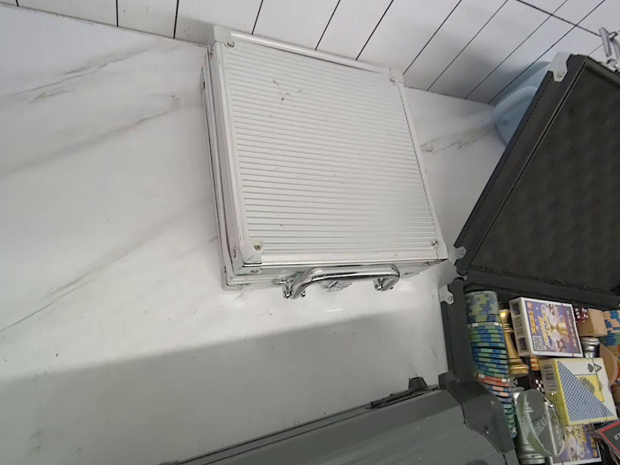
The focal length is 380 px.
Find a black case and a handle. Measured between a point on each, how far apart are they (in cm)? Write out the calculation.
Black case: at (607, 170), depth ≈ 37.9 cm
Handle: at (383, 273), depth ≈ 34.4 cm
Offset in the image plane ≈ 25.1 cm
Depth offset = 37.9 − 34.4 = 3.5 cm
Straight-line distance = √(offset in the image plane² + depth offset²) = √(25.1² + 3.5²) = 25.3 cm
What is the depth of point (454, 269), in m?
0.453
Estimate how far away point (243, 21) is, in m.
0.397
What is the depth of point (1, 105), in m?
0.291
